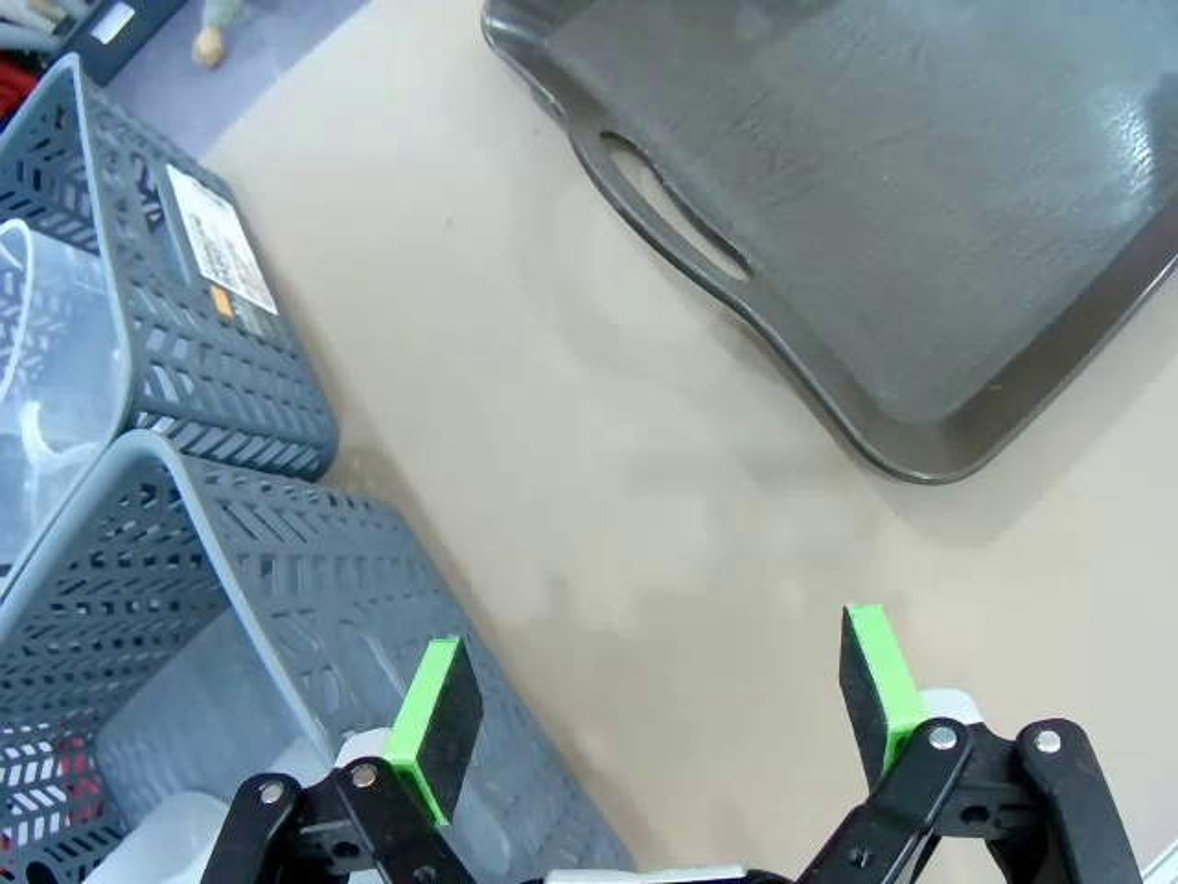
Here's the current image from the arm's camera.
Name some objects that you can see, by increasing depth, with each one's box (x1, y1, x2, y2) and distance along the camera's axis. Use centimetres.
1. gray plastic basket: [0, 55, 337, 479]; 20.8 cm
2. white plastic container: [0, 219, 123, 586]; 21.1 cm
3. dark gray tray: [484, 0, 1178, 483]; 22.7 cm
4. gray plastic basket: [0, 431, 631, 884]; 26.1 cm

